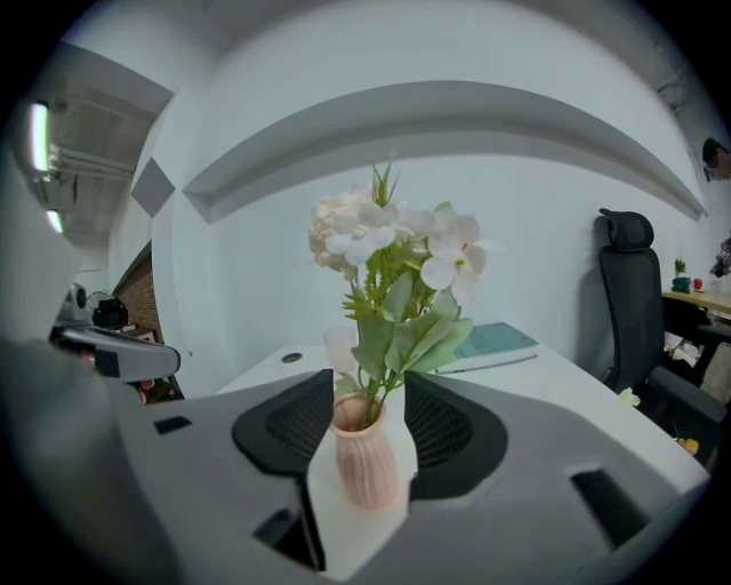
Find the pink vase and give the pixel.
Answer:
(369, 451)

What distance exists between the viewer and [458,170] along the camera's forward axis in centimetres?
43.6

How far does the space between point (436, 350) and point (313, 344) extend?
547 millimetres

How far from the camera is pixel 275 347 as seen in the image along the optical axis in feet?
2.070

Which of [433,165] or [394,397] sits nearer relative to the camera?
[394,397]

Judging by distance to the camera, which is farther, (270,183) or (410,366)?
(270,183)

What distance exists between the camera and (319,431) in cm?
8.8

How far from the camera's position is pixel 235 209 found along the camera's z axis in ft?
2.008

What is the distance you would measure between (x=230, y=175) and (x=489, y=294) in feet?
3.585

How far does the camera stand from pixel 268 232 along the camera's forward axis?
0.584 m

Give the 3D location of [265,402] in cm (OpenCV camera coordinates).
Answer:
(-4.6, 5.2, 6.3)

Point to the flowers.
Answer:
(388, 247)

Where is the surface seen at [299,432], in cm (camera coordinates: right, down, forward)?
(-3.4, 7.4, 7.0)

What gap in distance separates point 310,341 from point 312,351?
7.2 centimetres

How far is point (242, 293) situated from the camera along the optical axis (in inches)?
25.21

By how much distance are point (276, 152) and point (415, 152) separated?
0.506 meters

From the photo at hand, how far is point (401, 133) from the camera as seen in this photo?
454 millimetres

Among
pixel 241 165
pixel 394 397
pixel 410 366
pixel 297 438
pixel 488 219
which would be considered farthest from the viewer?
pixel 241 165

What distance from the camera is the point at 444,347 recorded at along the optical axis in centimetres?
11.6
